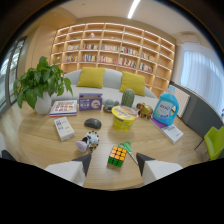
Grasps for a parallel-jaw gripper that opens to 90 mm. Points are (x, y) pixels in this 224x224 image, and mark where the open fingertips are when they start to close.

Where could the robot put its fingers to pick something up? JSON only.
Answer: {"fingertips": [[78, 139], [93, 150]]}

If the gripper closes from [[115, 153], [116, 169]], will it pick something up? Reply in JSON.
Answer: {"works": false, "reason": "finger_hits_object"}

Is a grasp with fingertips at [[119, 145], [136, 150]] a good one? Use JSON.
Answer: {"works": false, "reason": "misses"}

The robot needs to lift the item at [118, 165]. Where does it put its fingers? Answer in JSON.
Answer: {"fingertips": [[107, 153], [126, 160]]}

